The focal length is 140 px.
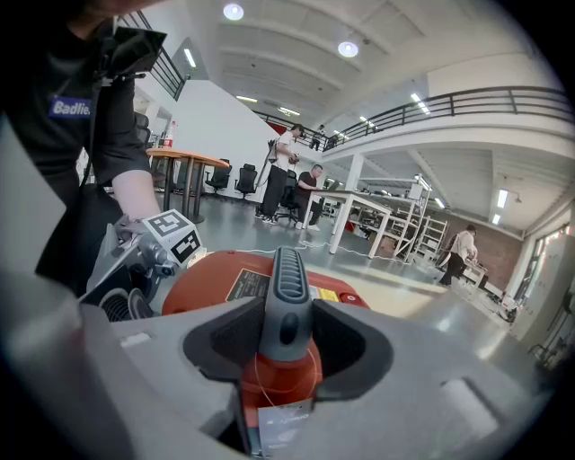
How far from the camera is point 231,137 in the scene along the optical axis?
10.320ft

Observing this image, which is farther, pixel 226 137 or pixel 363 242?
pixel 226 137

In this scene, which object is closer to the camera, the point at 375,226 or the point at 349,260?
the point at 349,260

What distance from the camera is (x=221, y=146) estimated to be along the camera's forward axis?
3.13 meters

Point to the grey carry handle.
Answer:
(289,287)

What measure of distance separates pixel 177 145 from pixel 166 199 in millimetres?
2724

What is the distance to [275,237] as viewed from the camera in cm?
160.5

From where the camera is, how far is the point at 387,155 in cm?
314.5

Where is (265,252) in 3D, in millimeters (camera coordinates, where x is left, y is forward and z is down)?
(207, 1156, 202)

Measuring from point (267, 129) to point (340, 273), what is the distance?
4.22 m

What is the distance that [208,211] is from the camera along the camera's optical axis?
6.563 feet

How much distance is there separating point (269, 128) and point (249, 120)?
647 millimetres

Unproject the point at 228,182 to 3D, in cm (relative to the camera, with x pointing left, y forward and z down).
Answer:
(170.8, 352.6, -131.7)

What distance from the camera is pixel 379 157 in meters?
3.44

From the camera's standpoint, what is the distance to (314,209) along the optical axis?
8.231 feet

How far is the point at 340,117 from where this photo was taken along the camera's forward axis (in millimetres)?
5334

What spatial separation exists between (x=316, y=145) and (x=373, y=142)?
2.90m
